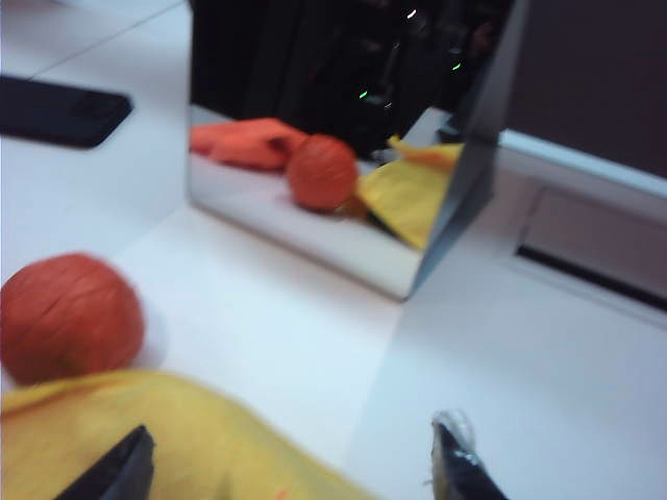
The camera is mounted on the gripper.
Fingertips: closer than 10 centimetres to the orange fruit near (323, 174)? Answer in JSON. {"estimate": false}
